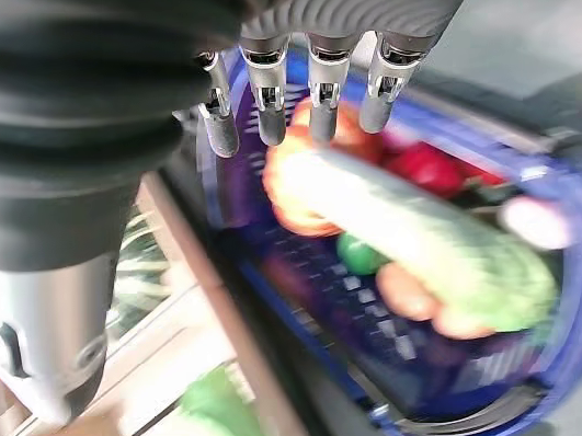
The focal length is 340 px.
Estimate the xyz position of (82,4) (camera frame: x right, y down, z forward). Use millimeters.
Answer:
(-25, -25, 42)

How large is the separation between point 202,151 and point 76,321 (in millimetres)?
510

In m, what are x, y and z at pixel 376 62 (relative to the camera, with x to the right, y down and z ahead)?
(0.036, -0.065, 0.145)

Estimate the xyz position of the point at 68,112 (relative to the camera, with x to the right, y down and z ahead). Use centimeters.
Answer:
(-2.9, -1.4, 4.6)

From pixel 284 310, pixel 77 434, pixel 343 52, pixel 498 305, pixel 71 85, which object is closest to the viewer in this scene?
pixel 71 85

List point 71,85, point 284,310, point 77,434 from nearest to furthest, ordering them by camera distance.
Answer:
point 71,85 < point 284,310 < point 77,434

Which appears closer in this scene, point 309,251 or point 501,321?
point 501,321

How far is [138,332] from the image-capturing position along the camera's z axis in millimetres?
471

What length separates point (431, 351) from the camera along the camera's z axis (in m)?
0.449

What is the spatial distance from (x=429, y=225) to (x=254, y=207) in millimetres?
308

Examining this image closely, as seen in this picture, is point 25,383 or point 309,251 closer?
point 25,383

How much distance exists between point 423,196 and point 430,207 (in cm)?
1.5

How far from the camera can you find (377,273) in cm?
51.3

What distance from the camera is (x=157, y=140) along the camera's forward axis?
6.1cm

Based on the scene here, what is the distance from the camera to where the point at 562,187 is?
243 millimetres

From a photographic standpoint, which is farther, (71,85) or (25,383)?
(25,383)

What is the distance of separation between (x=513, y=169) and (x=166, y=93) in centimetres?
27.4

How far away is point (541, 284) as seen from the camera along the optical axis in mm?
366

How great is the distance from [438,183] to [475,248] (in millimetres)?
90

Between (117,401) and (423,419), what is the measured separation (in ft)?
1.686

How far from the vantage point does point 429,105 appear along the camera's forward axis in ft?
0.960

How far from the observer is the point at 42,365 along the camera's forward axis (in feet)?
0.215

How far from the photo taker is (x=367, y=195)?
0.391 m
